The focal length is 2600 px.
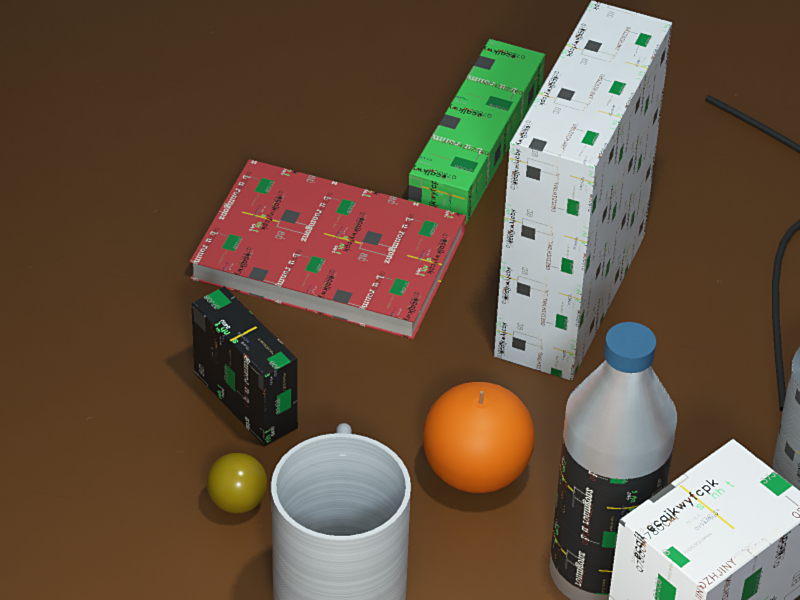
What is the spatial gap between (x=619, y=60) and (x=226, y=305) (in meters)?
0.314

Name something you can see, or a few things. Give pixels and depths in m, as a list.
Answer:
- box (245, 366): 1.740 m
- bottle (609, 460): 1.580 m

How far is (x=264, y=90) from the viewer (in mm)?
2032

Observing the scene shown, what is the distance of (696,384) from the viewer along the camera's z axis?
5.986ft

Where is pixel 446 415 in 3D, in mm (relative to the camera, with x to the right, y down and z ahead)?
(31, 76, 1714)

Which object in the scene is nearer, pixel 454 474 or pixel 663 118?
pixel 454 474

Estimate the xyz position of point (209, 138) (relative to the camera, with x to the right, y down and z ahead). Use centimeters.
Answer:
(-14.6, -12.4, 199.2)

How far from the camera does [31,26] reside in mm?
2079

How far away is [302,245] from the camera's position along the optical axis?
74.25 inches

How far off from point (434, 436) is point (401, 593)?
0.114 meters

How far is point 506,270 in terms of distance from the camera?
69.84 inches

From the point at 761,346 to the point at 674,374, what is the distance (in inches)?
2.77

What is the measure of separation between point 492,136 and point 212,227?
22.4cm

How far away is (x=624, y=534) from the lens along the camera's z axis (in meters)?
1.514

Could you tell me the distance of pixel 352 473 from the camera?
166.4 centimetres

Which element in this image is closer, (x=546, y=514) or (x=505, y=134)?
(x=546, y=514)

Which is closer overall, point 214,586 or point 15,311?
point 214,586

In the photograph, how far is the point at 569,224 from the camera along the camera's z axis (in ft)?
5.646
